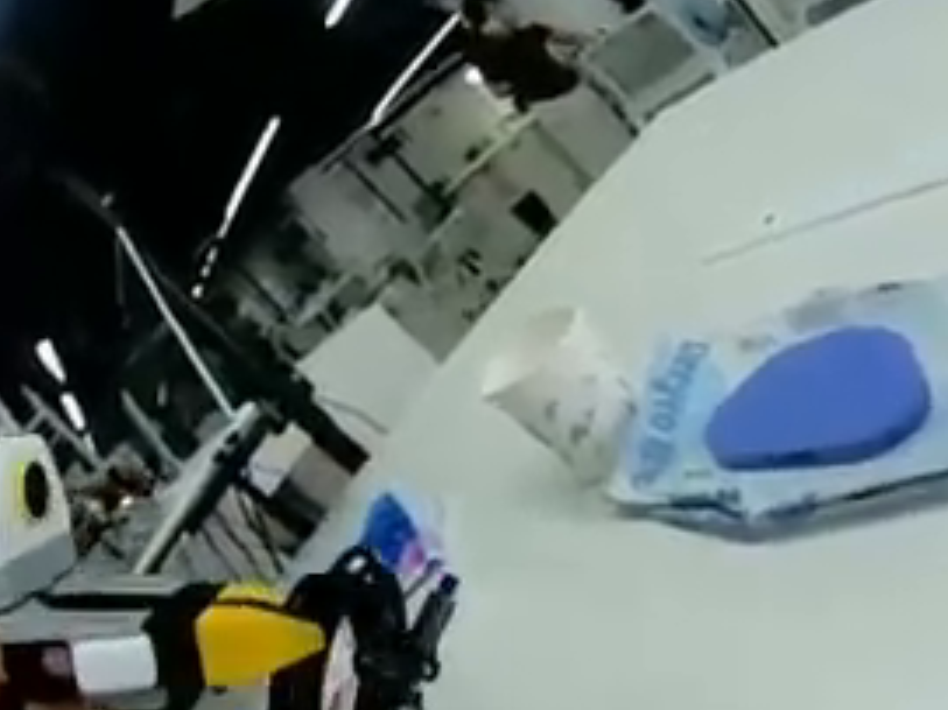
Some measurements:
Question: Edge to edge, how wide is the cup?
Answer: 5.9 centimetres

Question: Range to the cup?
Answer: 37.4 centimetres

